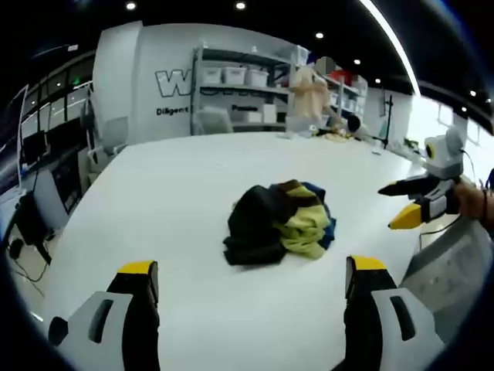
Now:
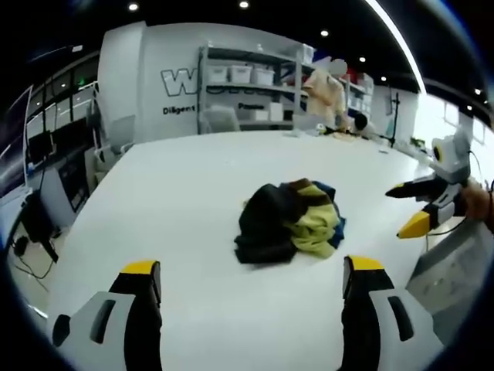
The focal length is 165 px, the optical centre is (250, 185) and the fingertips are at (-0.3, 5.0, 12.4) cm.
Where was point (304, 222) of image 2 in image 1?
[293, 223]
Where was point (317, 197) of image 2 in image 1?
[307, 198]
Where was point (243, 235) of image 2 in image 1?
[232, 236]
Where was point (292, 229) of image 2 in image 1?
[282, 231]
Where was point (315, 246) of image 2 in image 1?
[305, 247]
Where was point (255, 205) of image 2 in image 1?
[244, 207]
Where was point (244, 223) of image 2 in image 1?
[233, 224]
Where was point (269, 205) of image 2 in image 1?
[259, 207]
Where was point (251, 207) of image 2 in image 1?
[240, 208]
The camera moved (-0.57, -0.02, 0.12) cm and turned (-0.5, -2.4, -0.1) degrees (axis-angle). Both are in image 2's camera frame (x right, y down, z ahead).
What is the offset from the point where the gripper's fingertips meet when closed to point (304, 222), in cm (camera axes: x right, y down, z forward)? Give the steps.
Same point in image 1: (293, 223)
Lens distortion: small
With the camera's turn undone = (293, 223) rotated by (0.5, 2.4, 0.1) degrees = (300, 222)
Disparity in x = 300 - 304 = -4 px, too small to triangulate
Estimated depth ≈ 22.5 cm
Right of the camera ≈ 7.8 cm
Down from the camera ≈ 5.4 cm
Offset = (right, down, depth) - fingertips = (7.8, 5.4, 22.5) - (-0.3, 5.0, 12.4) = (8.1, 0.4, 10.1) cm
Between the fingers? no
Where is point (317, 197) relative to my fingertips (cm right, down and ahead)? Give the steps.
Same point in image 1: (307, 198)
Lens distortion: small
With the camera's turn undone = (307, 198) rotated by (0.5, 2.4, 0.1) degrees = (315, 197)
Disparity in x = 315 - 317 = -2 px, too small to triangulate
Estimated depth ≈ 24.6 cm
Right of the camera ≈ 10.7 cm
Down from the camera ≈ 2.0 cm
Offset = (right, down, depth) - fingertips = (10.7, 2.0, 24.6) - (-0.3, 5.0, 12.4) = (11.0, -3.0, 12.2) cm
Between the fingers? no
